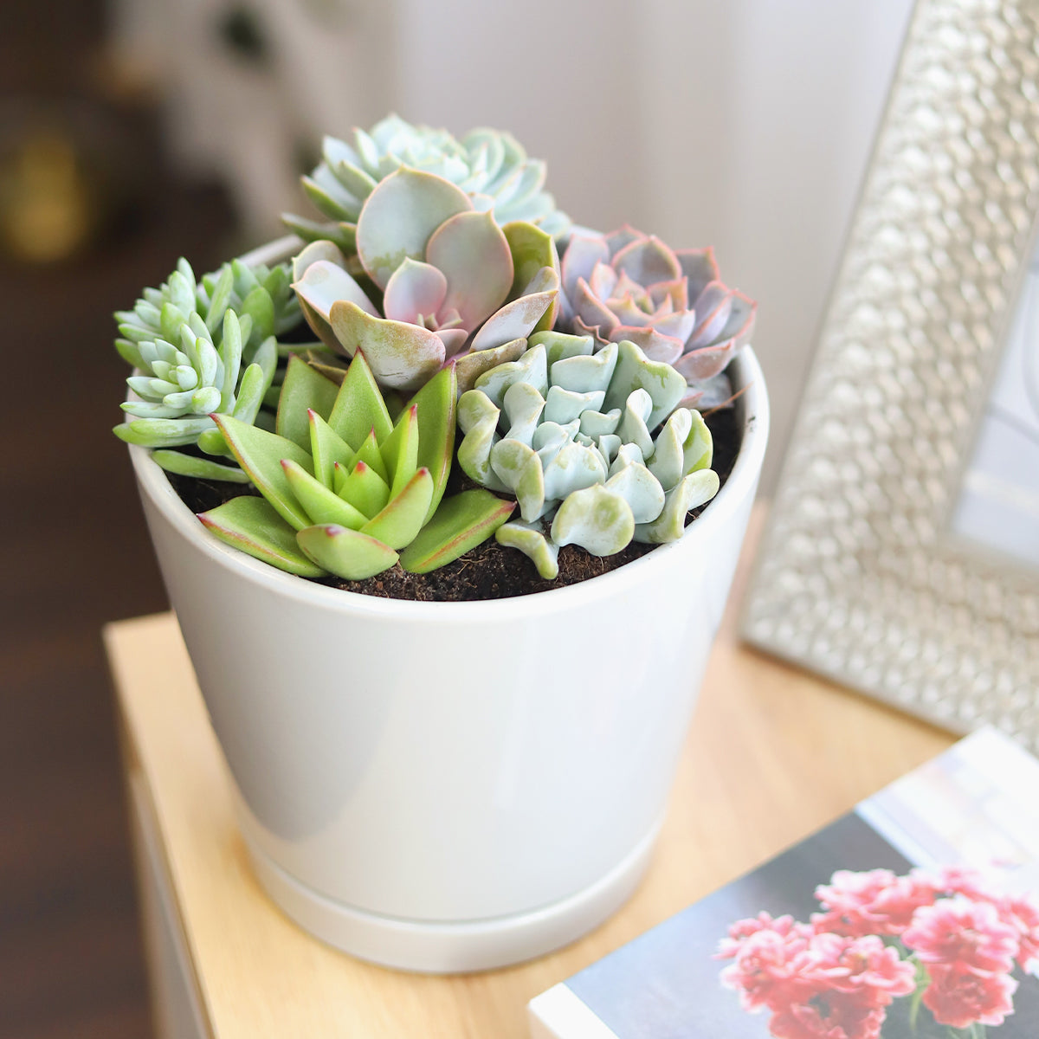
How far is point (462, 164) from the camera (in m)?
0.45
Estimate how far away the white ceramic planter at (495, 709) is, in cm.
39.4
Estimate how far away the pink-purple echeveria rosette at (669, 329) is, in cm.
42.6
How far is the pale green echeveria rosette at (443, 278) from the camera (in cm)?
40.1
